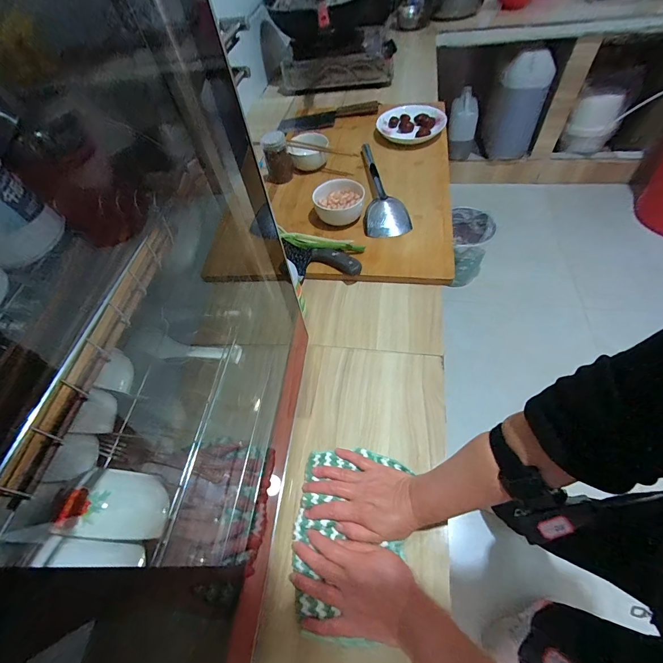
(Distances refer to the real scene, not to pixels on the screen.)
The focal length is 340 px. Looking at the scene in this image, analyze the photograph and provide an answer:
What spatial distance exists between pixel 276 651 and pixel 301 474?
0.607 ft

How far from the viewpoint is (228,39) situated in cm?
74.5

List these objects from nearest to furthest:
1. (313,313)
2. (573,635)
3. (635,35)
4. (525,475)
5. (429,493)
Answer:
(525,475), (429,493), (313,313), (573,635), (635,35)

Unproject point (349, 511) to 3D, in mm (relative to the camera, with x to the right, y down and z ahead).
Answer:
(22, 220, 413)

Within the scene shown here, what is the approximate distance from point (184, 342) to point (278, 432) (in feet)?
0.67

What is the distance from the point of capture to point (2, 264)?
1.000 feet

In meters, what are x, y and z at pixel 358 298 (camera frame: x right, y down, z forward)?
(0.052, -0.061, 0.637)

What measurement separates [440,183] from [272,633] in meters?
0.82

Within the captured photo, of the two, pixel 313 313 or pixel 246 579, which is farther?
pixel 313 313

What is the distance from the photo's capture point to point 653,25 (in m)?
1.32

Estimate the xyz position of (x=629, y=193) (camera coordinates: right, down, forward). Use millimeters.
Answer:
(1460, -675, 1657)

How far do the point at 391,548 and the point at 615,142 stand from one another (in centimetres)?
204.8

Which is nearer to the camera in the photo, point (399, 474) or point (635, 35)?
point (399, 474)

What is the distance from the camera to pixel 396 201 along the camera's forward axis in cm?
70.2

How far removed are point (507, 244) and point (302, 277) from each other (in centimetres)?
117.4

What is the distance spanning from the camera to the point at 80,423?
1.248ft

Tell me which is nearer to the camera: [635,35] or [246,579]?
[246,579]

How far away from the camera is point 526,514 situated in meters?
0.34

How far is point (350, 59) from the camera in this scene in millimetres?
1069

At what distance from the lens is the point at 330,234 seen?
715 mm

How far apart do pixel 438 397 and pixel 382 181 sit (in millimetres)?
489

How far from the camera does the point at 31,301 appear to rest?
0.32 meters

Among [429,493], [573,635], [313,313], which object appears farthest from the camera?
[573,635]
